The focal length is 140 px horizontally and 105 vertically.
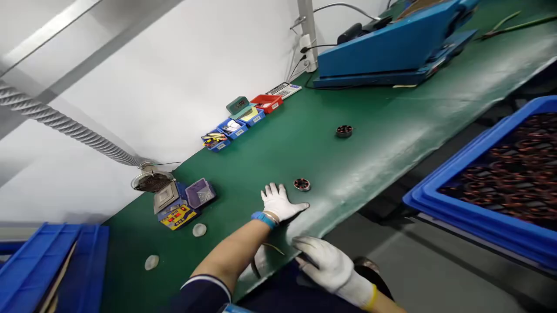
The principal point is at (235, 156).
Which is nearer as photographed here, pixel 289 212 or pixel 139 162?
pixel 289 212

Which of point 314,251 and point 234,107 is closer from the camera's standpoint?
point 314,251

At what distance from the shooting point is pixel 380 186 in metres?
0.35

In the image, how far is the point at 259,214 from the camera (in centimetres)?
38.0

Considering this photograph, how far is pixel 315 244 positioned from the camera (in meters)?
0.31

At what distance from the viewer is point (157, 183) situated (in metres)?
0.68

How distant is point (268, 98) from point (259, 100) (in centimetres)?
6.1

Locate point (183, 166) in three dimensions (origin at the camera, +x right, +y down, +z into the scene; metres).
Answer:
(-0.340, 0.084, 0.894)

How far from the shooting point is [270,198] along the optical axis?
0.46 m

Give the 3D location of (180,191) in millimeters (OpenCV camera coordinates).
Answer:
(-249, 211, 624)

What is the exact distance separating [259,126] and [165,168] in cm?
71.9

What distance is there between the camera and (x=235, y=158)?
75.6cm

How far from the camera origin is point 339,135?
1.635ft

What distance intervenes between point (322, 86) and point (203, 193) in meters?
0.92

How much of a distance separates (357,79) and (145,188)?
3.703 ft

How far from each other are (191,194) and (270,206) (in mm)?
378

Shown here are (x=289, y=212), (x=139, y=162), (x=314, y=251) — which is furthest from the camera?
(x=139, y=162)

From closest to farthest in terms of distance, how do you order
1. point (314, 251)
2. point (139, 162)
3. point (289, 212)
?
point (314, 251)
point (289, 212)
point (139, 162)

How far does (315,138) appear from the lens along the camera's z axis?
25.91 inches

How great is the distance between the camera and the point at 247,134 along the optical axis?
0.78 meters

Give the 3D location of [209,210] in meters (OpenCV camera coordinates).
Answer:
(-0.108, 0.297, 0.578)

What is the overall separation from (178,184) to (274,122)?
0.68 meters
